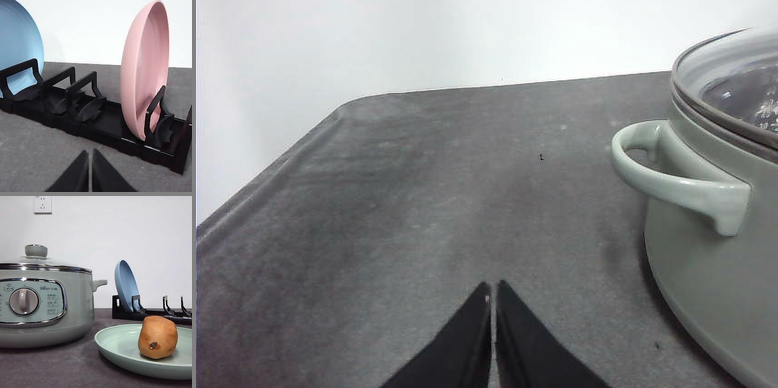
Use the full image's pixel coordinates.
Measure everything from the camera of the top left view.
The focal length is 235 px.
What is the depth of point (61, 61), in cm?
74.0
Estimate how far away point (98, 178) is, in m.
0.094
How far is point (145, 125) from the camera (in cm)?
33.1
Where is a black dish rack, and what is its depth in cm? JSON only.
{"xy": [90, 118], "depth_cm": 41.8}
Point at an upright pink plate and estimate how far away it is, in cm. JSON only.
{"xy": [145, 68], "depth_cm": 38.6}
